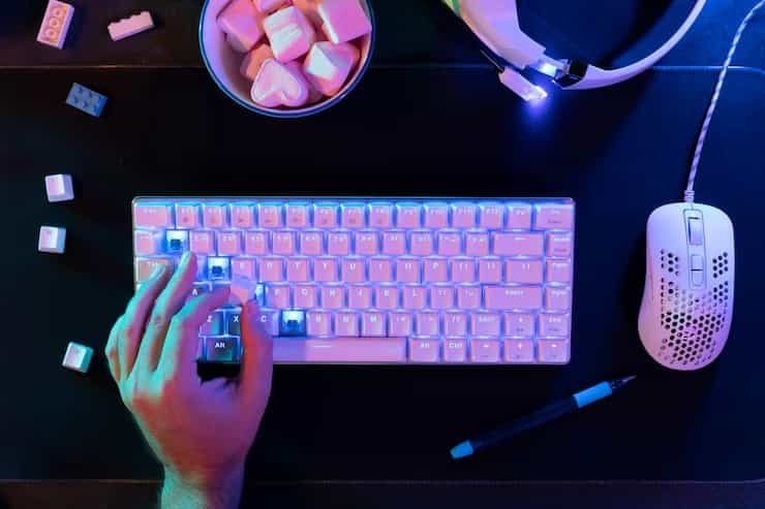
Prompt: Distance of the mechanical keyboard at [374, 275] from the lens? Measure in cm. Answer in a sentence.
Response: The depth of the mechanical keyboard at [374, 275] is 67.4 cm.

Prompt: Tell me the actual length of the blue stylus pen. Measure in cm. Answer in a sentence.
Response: Tip to tip, the blue stylus pen measures about 14.3 cm.

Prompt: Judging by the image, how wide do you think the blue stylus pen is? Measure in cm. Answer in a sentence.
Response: Width-wise, the blue stylus pen comes in at 1.0 cm.

